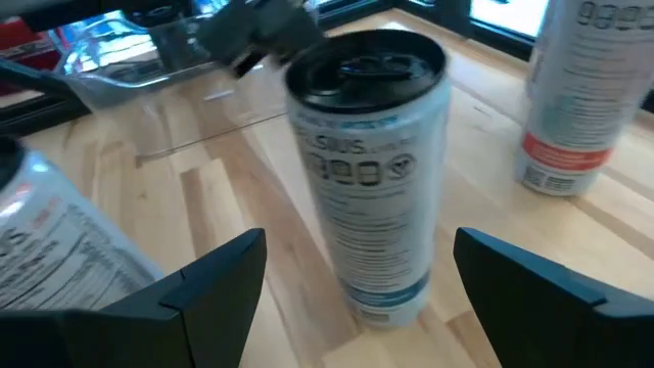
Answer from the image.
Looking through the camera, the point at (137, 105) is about 0.33 meters away.
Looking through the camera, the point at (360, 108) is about 0.10 meters away.
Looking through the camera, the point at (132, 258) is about 0.14 meters away.
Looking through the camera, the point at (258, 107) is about 0.38 meters away.
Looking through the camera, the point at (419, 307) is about 0.20 meters away.
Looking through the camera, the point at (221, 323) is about 0.07 meters away.
